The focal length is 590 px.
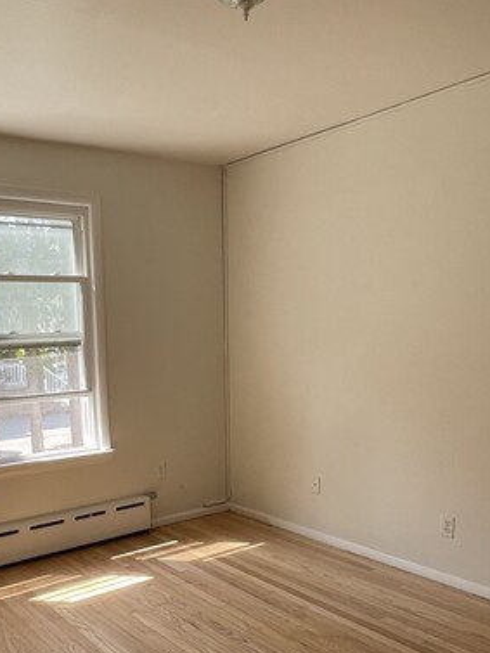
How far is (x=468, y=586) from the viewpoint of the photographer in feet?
10.6

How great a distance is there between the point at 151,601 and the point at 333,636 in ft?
3.18

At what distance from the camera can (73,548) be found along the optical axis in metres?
3.72

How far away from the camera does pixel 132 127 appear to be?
3690 mm

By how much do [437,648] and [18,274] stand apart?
3082 mm

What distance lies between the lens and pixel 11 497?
137 inches

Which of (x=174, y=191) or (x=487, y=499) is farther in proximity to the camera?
(x=174, y=191)

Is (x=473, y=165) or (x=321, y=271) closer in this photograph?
(x=473, y=165)

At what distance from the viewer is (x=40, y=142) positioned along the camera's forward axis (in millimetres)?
3813

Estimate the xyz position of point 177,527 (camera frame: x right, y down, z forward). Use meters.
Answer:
(-0.52, 1.55, 4.27)

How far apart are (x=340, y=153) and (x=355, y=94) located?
1.76ft

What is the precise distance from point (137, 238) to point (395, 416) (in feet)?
6.80

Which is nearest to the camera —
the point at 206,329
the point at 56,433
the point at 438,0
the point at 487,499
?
the point at 438,0

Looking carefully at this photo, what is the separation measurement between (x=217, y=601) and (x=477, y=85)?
2.88 meters

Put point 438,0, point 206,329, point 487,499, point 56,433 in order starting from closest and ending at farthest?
point 438,0 < point 487,499 < point 56,433 < point 206,329

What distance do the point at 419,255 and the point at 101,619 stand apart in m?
2.60

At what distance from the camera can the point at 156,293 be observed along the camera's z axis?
4308 millimetres

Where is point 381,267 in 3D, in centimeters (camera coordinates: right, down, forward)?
(75, -28, 375)

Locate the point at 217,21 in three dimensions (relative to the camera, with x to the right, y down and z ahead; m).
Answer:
(-0.14, -1.10, 2.51)

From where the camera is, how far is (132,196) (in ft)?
13.9

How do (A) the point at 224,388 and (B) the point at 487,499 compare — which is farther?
(A) the point at 224,388

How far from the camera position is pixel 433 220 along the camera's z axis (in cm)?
352

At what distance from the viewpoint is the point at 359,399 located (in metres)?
3.84
